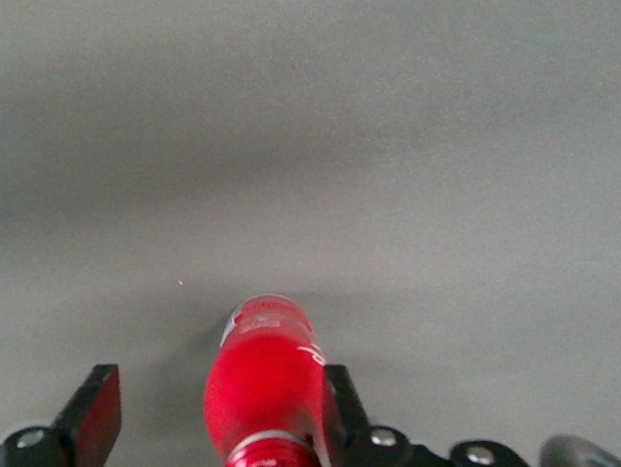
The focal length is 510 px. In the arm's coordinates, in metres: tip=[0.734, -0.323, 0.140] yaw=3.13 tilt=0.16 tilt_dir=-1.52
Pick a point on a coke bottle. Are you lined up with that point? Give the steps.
Coke bottle: at (266, 402)
Spot straight below the gripper: (222, 354)
Gap right in the image ≈ 0.016 m
Gap up in the image ≈ -0.007 m
Image right, in the arm's axes = (cos(yaw), sin(yaw)) = (cos(3.13), sin(3.13)) = (-1.000, 0.012)
Image up, in the arm's axes = (-sin(yaw), cos(yaw)) = (-0.012, -1.000)
Move = gap right · image right + gap up · image up = 0.016 · (-1.000, 0.012) + (-0.007) · (-0.012, -1.000) = (-0.016, 0.007) m
Target = tip + move = (0.734, -0.323) + (-0.016, 0.007) = (0.718, -0.316) m
Length of the move = √((-0.016)² + 0.007²) = 0.017 m
Lined up (within 0.02 m)? 0.017 < 0.02, so yes
